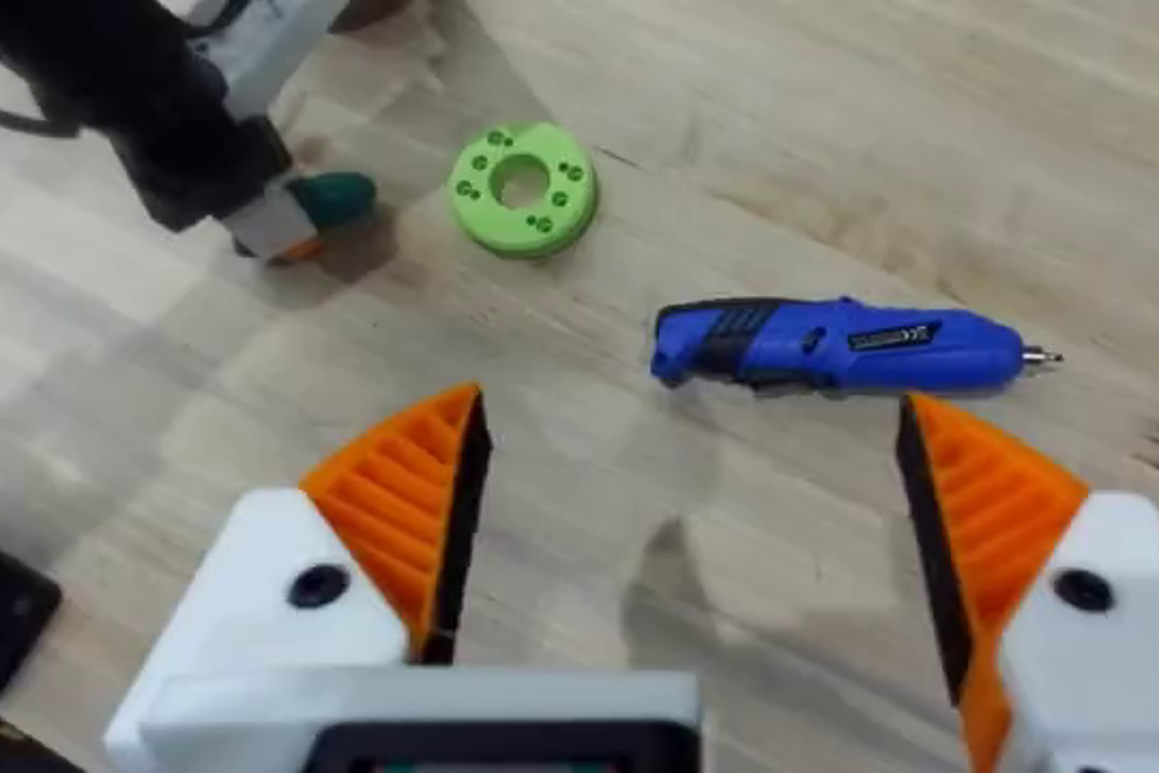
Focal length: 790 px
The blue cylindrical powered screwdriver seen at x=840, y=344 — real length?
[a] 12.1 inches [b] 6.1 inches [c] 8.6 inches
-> [c]
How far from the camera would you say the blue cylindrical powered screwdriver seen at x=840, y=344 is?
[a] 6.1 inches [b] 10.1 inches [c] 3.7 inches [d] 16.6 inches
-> [d]
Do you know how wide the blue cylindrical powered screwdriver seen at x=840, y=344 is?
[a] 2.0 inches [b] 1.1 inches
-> [a]
